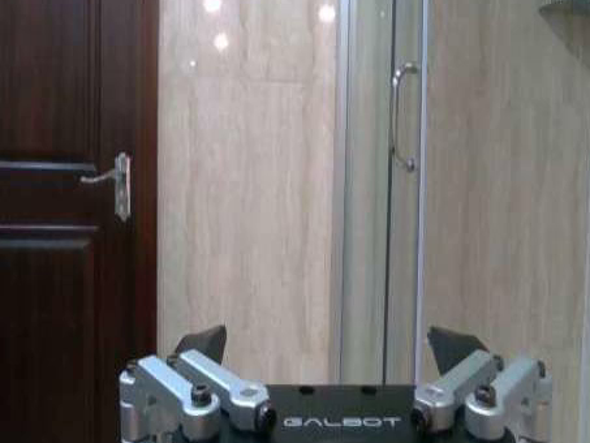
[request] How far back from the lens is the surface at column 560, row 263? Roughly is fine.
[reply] 5 feet
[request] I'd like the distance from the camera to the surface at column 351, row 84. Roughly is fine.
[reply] 4 feet
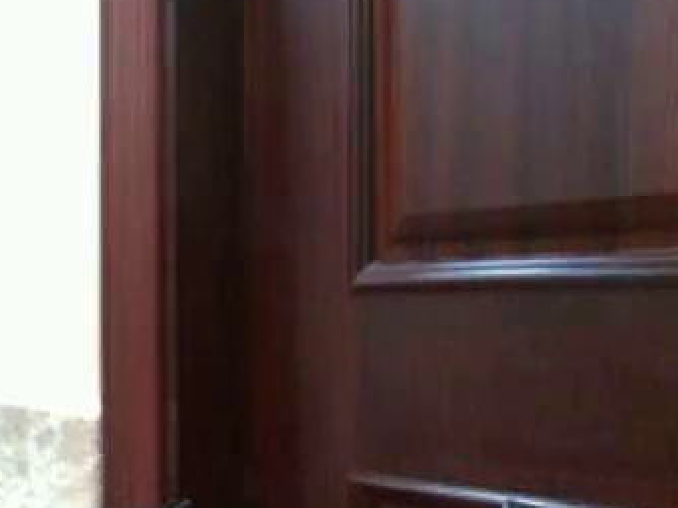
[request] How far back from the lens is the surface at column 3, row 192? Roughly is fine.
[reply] 2 feet
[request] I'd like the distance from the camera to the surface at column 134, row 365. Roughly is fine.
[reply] 2 feet
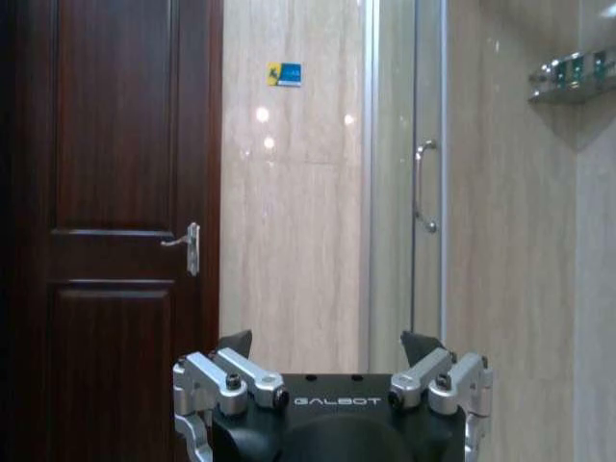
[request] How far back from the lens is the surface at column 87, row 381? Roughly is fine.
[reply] 4 feet
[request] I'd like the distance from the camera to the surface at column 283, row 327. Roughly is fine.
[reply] 4 feet
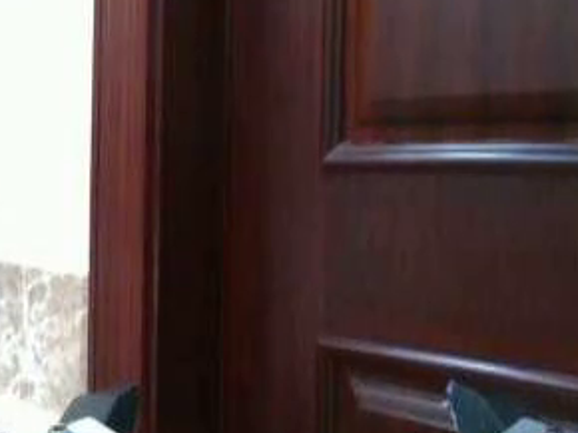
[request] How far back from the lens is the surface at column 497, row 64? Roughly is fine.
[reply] 2 feet
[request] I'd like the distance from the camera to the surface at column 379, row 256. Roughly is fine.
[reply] 2 feet
